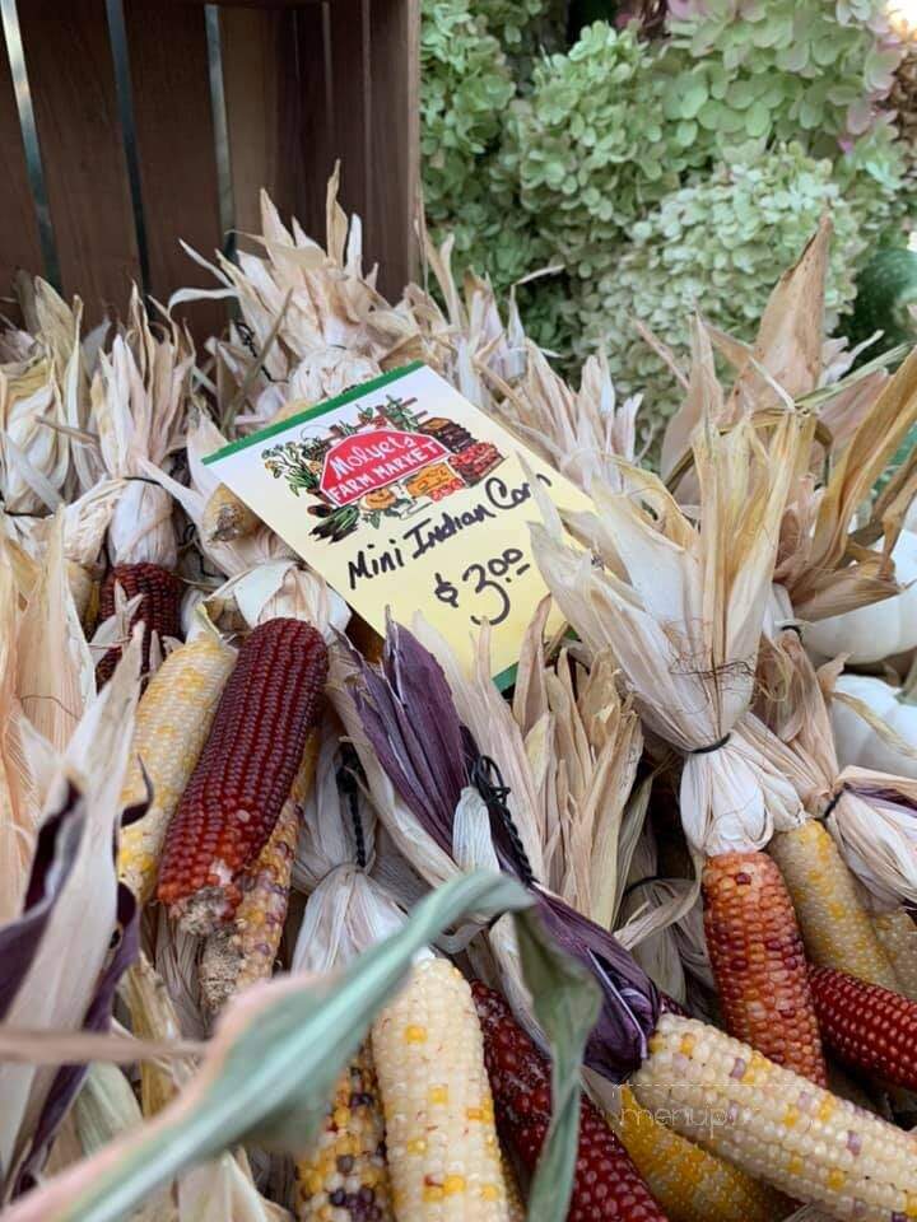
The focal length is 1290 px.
width across the yellow card = 3.2in.
the red corn cob near (242, 770) longest dimension = 3.3in.
the yellow card or the dried corn husk near (689, 619) in front = The dried corn husk.
